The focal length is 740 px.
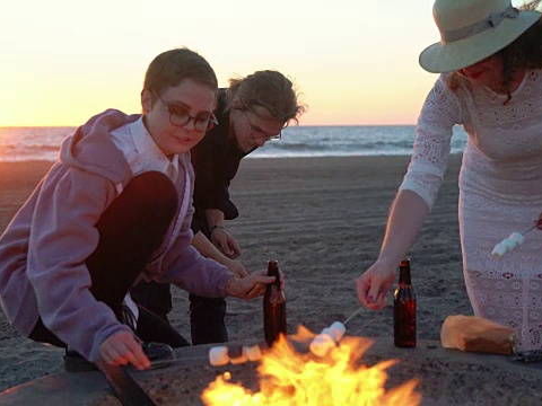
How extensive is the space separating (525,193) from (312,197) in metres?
9.21

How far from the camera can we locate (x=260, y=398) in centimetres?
264

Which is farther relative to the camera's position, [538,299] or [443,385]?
[538,299]

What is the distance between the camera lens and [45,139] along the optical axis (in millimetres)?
46885

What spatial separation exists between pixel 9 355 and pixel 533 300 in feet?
10.3

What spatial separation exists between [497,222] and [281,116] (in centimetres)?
117

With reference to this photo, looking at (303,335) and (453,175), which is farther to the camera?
(453,175)

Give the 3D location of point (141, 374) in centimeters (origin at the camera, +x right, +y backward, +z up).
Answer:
(-45, -258, -60)

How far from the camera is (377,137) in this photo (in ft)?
181

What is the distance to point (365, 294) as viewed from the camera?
2.70 metres

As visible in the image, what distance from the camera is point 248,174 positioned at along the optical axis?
1715cm

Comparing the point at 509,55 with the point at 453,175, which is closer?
the point at 509,55

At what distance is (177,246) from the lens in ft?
10.7

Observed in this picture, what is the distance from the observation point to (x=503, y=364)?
2642mm

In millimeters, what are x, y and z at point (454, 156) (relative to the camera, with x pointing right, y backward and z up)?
(7105, -28281, 1816)

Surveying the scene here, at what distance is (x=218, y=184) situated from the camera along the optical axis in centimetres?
412

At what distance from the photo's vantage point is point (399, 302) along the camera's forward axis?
2.95m

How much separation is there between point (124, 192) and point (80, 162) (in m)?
0.24

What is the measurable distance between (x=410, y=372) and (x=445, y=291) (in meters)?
3.49

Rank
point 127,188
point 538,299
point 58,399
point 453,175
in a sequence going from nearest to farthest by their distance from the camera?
point 58,399 → point 127,188 → point 538,299 → point 453,175

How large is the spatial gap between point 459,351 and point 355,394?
46 cm

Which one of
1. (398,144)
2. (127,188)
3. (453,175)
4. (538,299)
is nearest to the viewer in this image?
(127,188)

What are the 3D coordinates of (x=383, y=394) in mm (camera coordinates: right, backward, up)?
(409, -2668, -696)
